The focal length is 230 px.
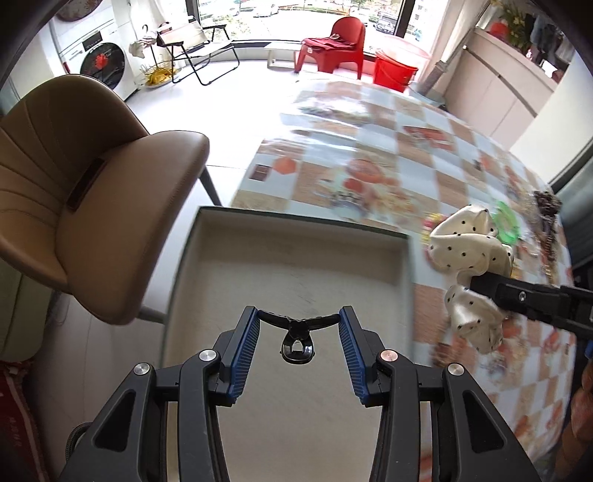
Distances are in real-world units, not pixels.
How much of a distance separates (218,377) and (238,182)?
98.5 cm

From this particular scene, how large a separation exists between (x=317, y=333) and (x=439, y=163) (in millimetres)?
323

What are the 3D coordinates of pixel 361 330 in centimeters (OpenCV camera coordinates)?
(2.8, 3.4, 9.6)

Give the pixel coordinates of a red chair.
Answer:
[351,31]

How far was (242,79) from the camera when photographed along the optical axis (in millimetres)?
1311

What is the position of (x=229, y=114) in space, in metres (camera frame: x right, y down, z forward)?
(-0.414, -0.826, 1.135)

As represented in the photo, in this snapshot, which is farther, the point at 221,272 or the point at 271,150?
the point at 271,150

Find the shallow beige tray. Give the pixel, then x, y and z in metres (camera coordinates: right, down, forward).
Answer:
[296,237], at (-0.002, -0.016, 0.223)

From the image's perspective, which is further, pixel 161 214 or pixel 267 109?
pixel 267 109

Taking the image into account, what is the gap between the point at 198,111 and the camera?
1.152 m

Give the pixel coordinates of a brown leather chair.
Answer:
(85,178)

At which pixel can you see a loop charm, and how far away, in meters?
(296, 335), 0.112 meters

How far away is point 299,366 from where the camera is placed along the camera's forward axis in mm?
186

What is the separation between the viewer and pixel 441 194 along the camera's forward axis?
27.8cm

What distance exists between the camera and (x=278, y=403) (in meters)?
0.172

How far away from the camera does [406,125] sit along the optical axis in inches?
12.80

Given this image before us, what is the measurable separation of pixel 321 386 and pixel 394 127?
38.7cm

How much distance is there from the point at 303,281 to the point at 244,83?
1.691 metres

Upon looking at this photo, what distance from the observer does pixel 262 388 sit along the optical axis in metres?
0.176

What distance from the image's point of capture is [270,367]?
184 mm

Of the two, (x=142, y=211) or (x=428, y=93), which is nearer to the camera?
(x=142, y=211)
